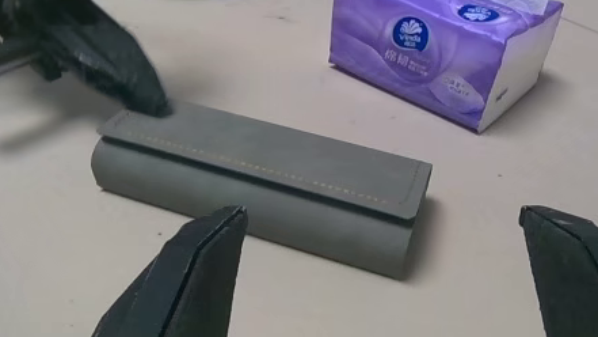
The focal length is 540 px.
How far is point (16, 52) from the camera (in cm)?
27.1
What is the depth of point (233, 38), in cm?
40.3
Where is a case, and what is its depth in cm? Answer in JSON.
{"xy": [265, 189], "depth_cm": 23.8}
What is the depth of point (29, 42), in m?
0.27
